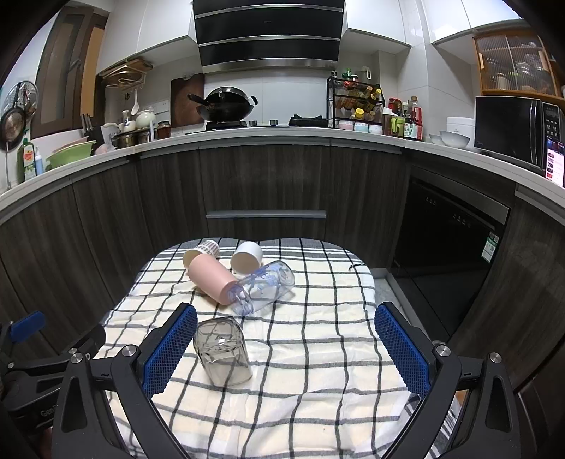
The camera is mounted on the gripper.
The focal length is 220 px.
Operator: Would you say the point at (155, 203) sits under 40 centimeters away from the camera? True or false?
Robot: false
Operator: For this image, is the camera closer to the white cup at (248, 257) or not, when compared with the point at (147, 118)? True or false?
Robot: true
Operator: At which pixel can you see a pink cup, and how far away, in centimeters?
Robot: (212, 278), 40 centimeters
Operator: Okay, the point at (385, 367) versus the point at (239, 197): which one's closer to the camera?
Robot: point at (385, 367)
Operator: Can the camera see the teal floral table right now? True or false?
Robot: false
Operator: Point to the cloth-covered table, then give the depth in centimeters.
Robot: (318, 353), 31 centimeters
